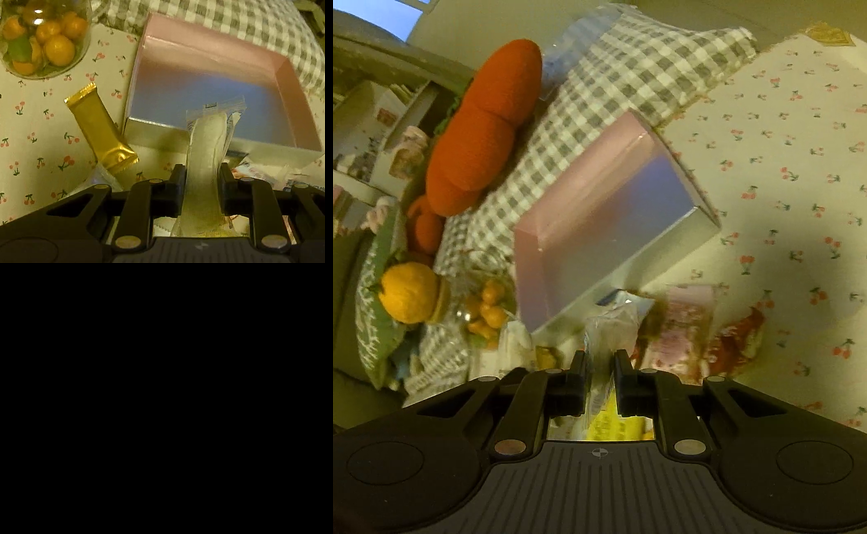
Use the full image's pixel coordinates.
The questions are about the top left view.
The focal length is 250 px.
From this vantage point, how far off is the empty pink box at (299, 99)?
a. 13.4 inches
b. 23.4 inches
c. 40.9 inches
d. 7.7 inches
a. 13.4 inches
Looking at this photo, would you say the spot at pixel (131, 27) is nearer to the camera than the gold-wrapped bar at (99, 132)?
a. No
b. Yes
a. No
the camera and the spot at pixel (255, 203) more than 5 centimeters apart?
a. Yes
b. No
a. Yes
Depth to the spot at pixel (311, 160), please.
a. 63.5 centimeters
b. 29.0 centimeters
b. 29.0 centimeters
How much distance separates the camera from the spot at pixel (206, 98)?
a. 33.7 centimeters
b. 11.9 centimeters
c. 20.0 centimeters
a. 33.7 centimeters
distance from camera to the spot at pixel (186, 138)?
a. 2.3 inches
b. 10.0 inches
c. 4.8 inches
b. 10.0 inches
